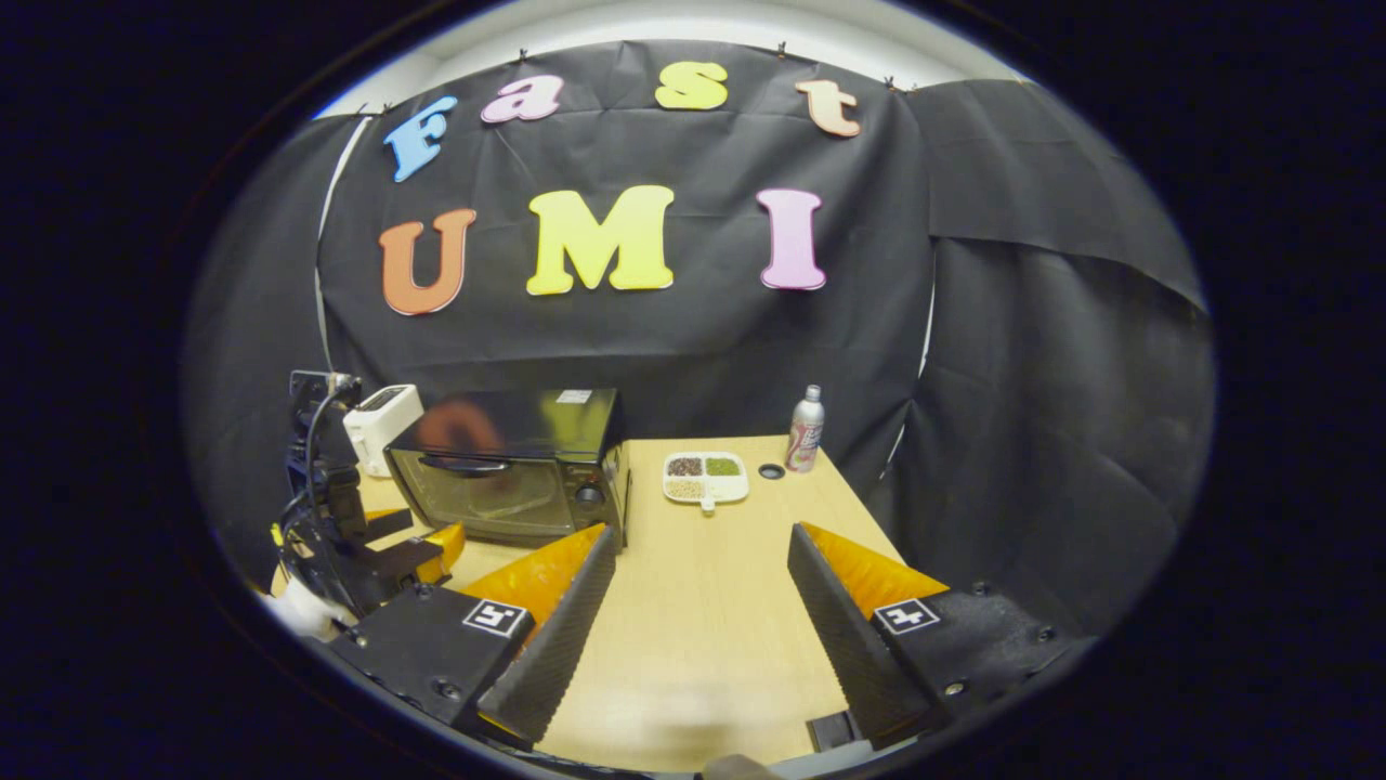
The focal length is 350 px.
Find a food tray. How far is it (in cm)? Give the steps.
Location: (705, 489)
Opposite edges: (663, 482), (747, 482)
Size in the image = 747 − 663 = 84 px
Physical size ≈ 15.6 cm
Depth = focal length × physical size ÷ size in the image = 350 × 15.6 ÷ 84 = 65.0 cm
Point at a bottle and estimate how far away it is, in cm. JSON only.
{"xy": [806, 426], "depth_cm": 63.1}
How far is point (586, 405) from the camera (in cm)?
51.5
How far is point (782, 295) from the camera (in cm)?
76.9
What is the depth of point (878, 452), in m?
0.97
